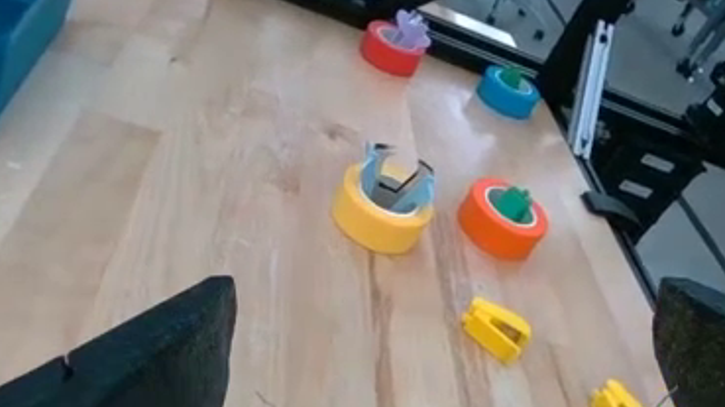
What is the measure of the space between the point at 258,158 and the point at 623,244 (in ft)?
1.043

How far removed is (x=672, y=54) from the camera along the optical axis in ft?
13.671

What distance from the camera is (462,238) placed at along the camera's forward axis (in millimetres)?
446

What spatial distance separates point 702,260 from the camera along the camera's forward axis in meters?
2.426

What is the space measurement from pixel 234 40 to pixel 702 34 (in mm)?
4306

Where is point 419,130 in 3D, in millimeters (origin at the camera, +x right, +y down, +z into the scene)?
(49, -63, 546)

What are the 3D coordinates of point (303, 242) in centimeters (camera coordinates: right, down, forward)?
(-3.5, 2.3, 38.1)

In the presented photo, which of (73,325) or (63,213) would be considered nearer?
(73,325)

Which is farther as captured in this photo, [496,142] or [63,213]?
[496,142]

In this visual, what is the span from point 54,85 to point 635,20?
4746 mm

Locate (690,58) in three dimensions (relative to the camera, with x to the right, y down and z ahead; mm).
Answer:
(2158, -956, 4074)

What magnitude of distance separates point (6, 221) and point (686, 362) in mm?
308

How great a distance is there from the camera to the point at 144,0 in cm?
53.0

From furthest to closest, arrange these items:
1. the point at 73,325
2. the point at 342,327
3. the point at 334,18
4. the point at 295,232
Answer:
the point at 334,18
the point at 295,232
the point at 342,327
the point at 73,325

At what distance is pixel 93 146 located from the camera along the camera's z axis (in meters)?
0.372

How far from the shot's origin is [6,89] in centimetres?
34.6

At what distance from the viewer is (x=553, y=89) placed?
0.719 metres

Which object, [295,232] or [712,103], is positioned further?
[712,103]

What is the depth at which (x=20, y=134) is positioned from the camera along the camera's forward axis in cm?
35.6

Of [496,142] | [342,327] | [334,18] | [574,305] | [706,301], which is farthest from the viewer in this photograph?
[334,18]

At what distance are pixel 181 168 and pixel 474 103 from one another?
34.5cm

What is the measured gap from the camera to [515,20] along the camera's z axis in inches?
141.72

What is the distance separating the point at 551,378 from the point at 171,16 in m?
0.404
